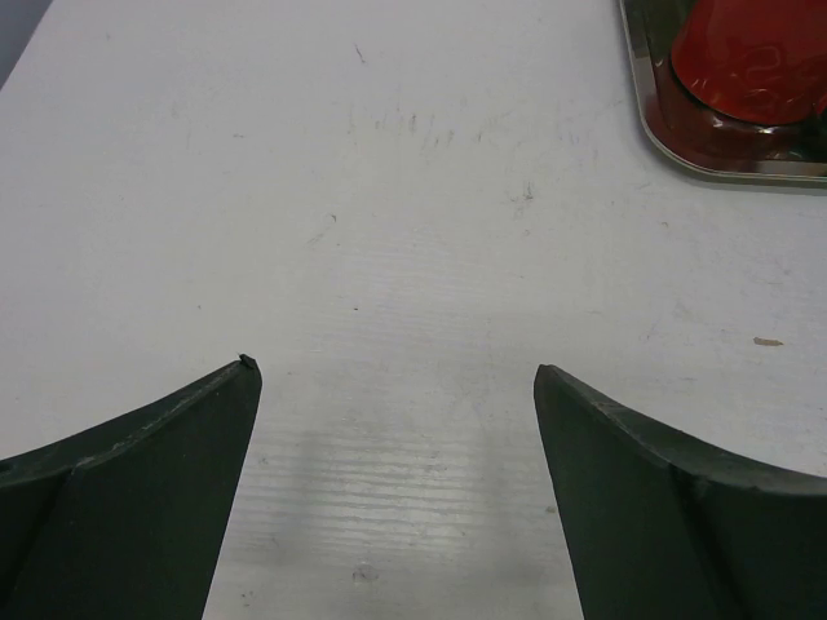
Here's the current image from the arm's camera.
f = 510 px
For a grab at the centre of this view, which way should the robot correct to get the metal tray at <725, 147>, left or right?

right

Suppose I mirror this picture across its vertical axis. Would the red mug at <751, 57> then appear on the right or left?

left

